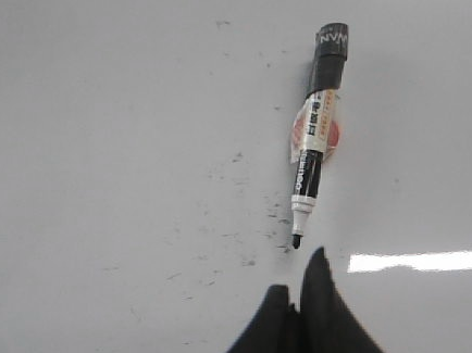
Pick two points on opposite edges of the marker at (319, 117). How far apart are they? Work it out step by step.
True size ≈ 13.9 cm
Endpoints: (297, 248), (335, 23)
Apparent size = √((335 - 297)² + (248 - 23)²) = 228 px
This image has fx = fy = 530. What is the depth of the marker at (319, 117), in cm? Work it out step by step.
Depth = focal length · true size / apparent size = 530 · 13.9 / 228 = 32.3 cm
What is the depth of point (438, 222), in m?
0.334
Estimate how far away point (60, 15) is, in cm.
36.6
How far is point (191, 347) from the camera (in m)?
0.323
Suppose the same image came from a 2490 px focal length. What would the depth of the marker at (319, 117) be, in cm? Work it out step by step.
Depth = focal length · true size / apparent size = 2490 · 13.9 / 228 = 151.8 cm
